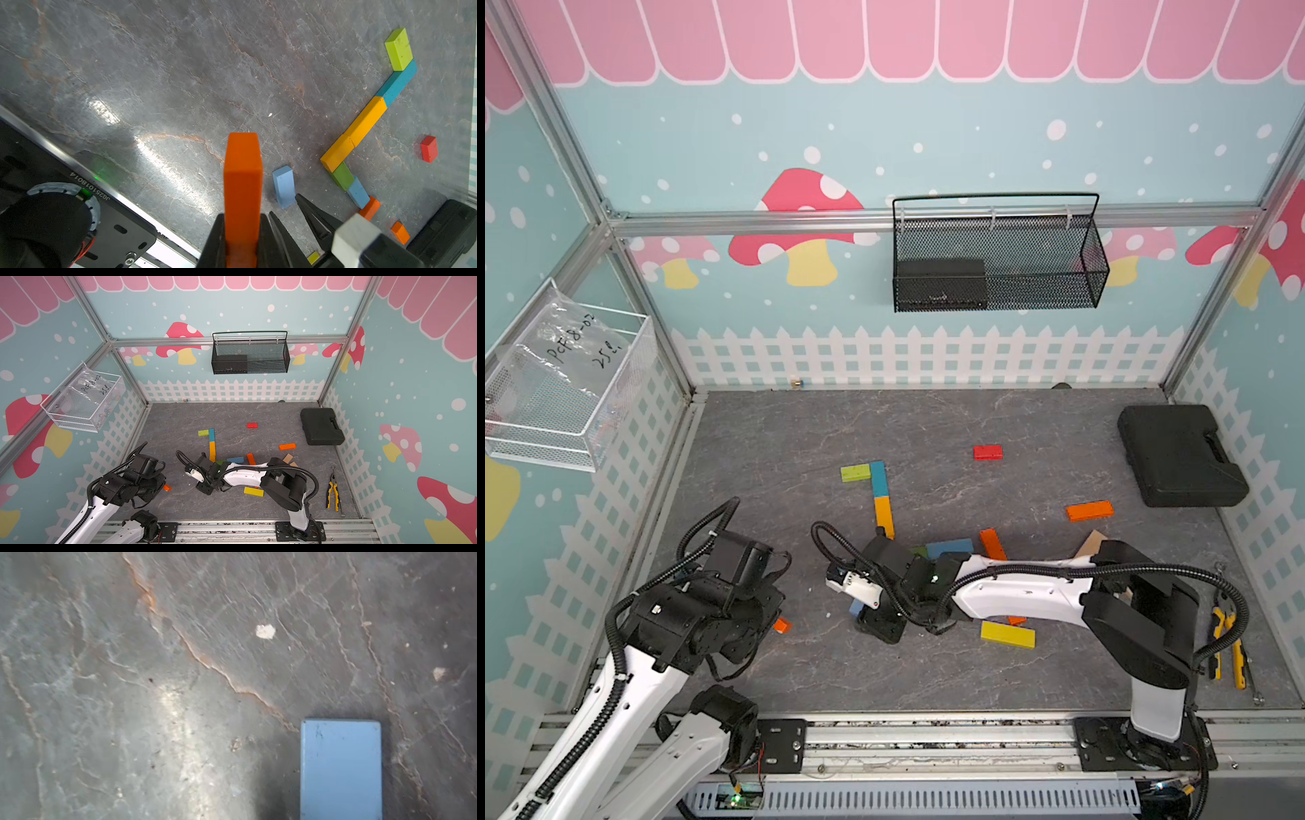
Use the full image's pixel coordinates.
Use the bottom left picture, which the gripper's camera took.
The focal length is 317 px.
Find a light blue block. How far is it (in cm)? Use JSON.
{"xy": [338, 787], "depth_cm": 11.2}
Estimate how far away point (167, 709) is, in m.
0.136
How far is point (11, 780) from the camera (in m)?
0.139
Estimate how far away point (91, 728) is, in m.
0.138
